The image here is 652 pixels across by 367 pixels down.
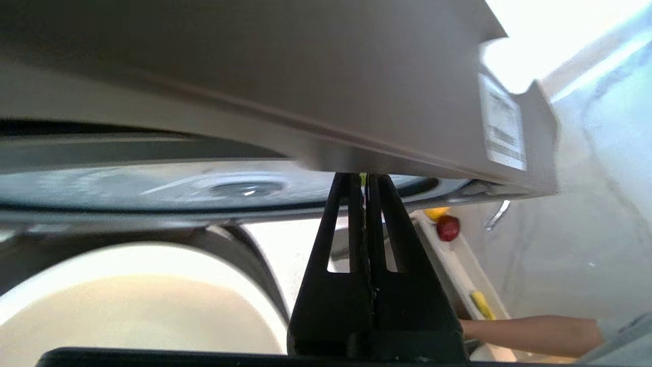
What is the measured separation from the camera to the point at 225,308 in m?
0.304

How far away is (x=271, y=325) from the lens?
1.042 feet

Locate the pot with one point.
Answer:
[127,306]

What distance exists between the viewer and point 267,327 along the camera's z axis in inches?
12.46

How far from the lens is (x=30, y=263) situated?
0.228m
